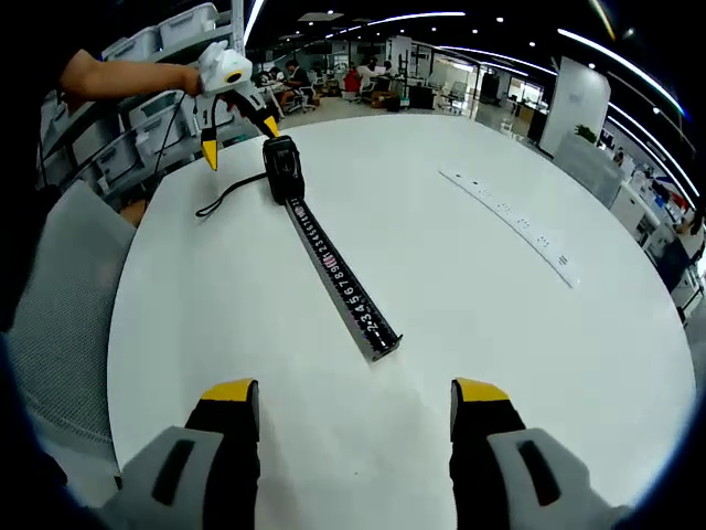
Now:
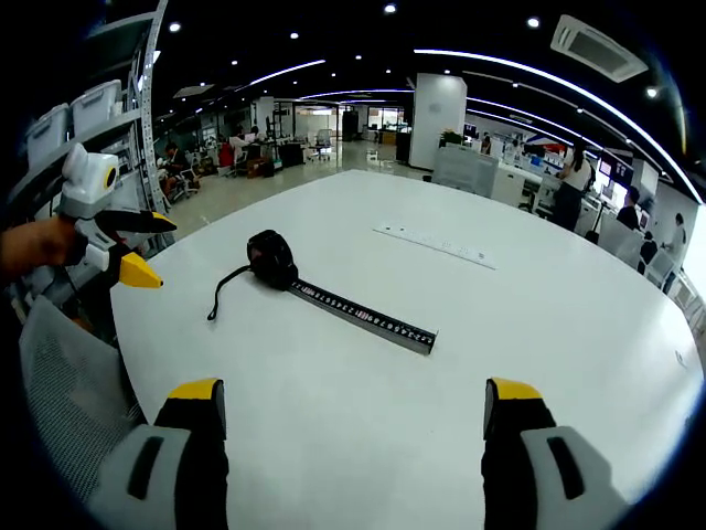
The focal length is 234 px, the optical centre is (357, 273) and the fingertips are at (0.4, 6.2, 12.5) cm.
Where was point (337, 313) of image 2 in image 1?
[307, 246]
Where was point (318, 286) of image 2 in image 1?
[311, 210]
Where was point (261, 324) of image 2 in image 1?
[237, 232]
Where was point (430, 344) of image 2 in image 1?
[384, 350]
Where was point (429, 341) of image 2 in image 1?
[384, 345]
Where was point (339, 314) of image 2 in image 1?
[308, 248]
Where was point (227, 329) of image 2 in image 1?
[209, 229]
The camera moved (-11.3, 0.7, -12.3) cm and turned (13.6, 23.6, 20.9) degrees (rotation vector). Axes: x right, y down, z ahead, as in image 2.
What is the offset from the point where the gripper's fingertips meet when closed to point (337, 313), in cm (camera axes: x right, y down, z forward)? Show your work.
Match in image 1: (307, 246)
Lens distortion: small
Corrected for the turn = (307, 246) rotated by (-13.6, -23.6, -20.9) degrees = (193, 346)
Shift in x = 193 - 337 = -144 px
Pixels from centre = 193 - 357 = -164 px
Depth = (focal length × move right - pixels from centre × move ahead) / shift = (234 × (-11.3) - (-164) × (-12.3)) / (-144) = (-2644.2 - 2017.2) / (-144) = -4661.4 / (-144) = 32.4 cm
Right of the camera = (x - centre x) × depth / focal length = (337 - 357) × 32.4 / 234 = -2.8 cm
Down from the camera = (y - centre y) × depth / focal length = (313 - 273) × 32.4 / 234 = 5.5 cm
Offset = (right, down, depth) - fingertips = (-2.8, 5.5, 32.4) - (0.4, 6.2, 12.5) = (-3.2, -0.7, 19.9) cm
Would closing now pinch that exact spot? no
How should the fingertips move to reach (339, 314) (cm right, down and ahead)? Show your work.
Match in image 1: (308, 248)
Lens distortion: small
Corrected for the turn = (308, 248) rotated by (-13.6, -23.6, -20.9) degrees = (195, 348)
Shift in x = 195 - 339 = -144 px
Pixels from centre = 195 - 357 = -162 px
Depth = (focal length × move right - pixels from centre × move ahead) / shift = (234 × (-11.3) - (-162) × (-12.3)) / (-144) = (-2644.2 - 1992.6) / (-144) = -4636.8 / (-144) = 32.2 cm
Right of the camera = (x - centre x) × depth / focal length = (339 - 357) × 32.2 / 234 = -2.5 cm
Down from the camera = (y - centre y) × depth / focal length = (314 - 273) × 32.2 / 234 = 5.6 cm
Offset = (right, down, depth) - fingertips = (-2.5, 5.6, 32.2) - (0.4, 6.2, 12.5) = (-2.9, -0.6, 19.7) cm
Would closing now pinch that exact spot? no
